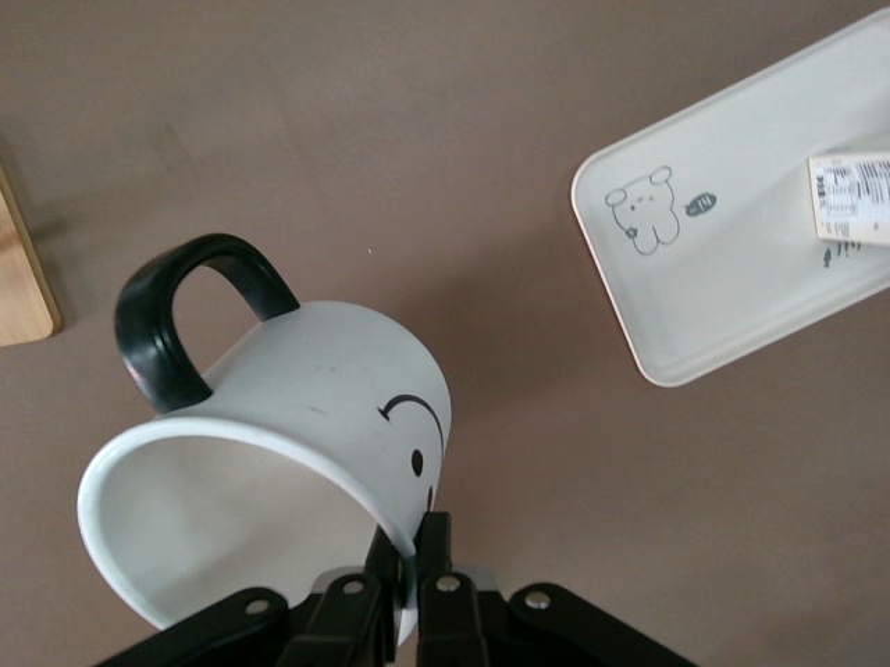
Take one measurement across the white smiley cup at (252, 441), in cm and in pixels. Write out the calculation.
Real size ≈ 8.5 cm
Endpoints: (146, 423), (439, 473)
Apparent size = sqrt((439 - 146)^2 + (473 - 423)^2) = 297 px
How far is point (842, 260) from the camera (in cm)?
47.8
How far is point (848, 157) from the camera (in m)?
0.415
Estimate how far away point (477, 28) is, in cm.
41.3
